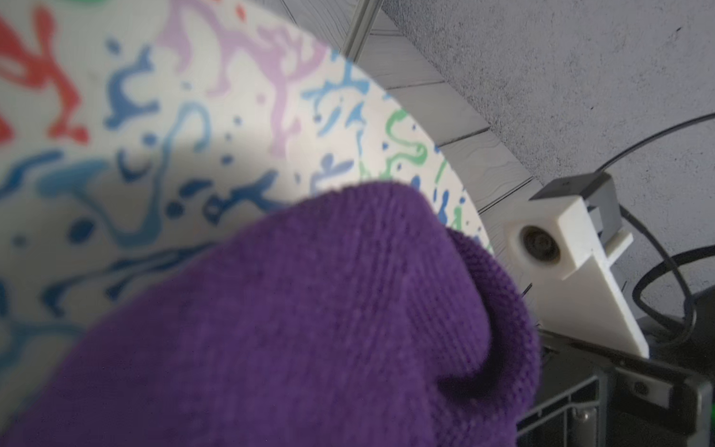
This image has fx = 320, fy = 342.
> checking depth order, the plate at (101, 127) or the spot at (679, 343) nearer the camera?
The plate at (101, 127)
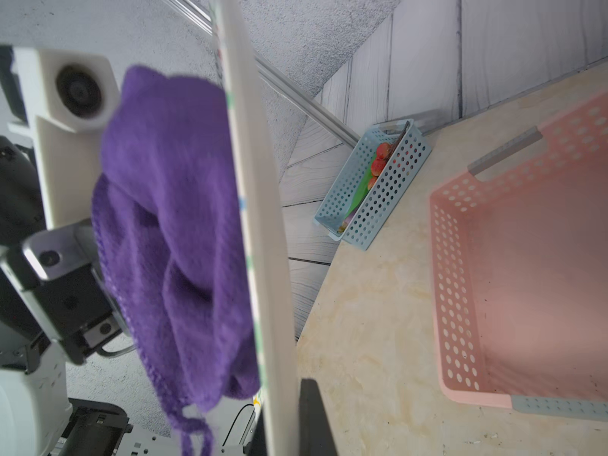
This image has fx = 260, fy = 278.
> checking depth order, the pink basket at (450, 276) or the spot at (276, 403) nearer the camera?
The spot at (276, 403)
